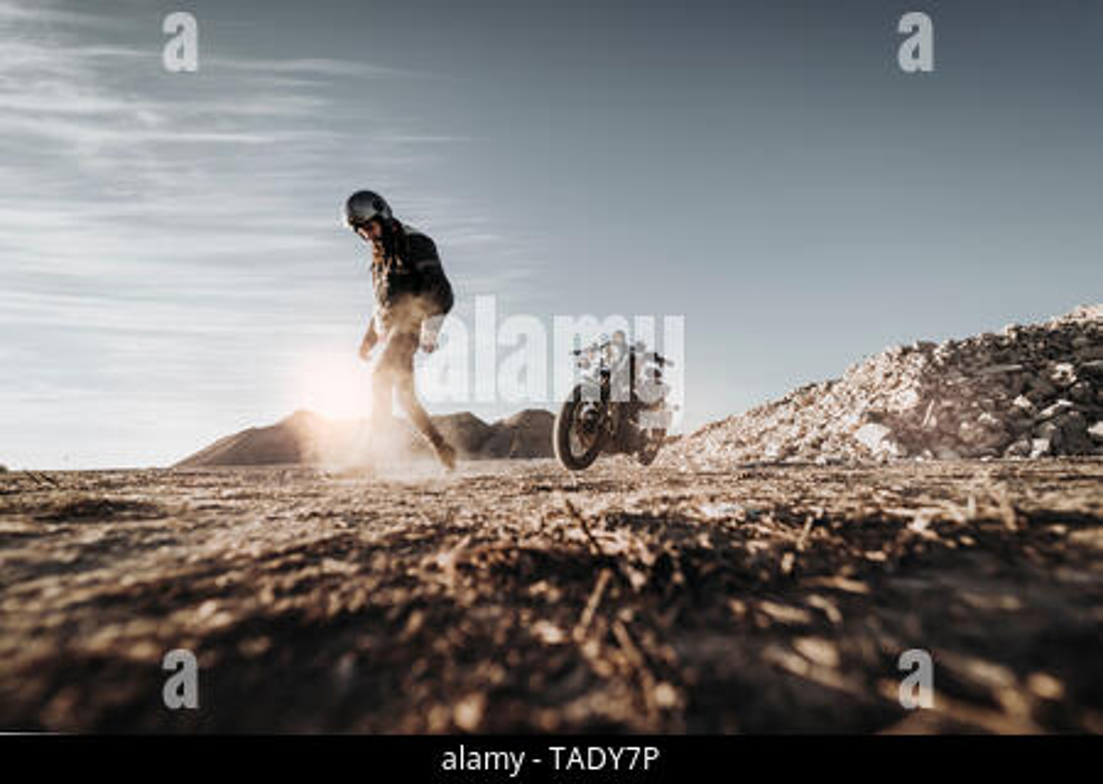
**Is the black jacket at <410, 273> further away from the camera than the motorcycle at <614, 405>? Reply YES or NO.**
NO.

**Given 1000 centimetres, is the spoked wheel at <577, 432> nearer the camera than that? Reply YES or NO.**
YES.

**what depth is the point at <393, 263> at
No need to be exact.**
Roughly 348 centimetres from the viewpoint.

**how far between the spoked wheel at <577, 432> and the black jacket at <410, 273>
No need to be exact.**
Roughly 183 centimetres.

